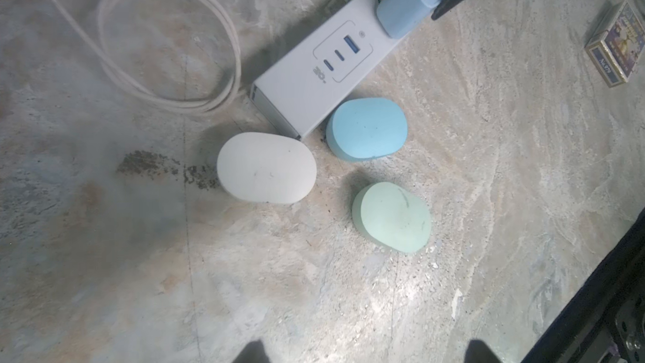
How far back from the lens is the blue case seen at (368, 123) in mm? Tell me briefly. Approximately 220 mm.
How long is the blue case seen at (368, 123) in mm? Tell me briefly. 61 mm, roughly.
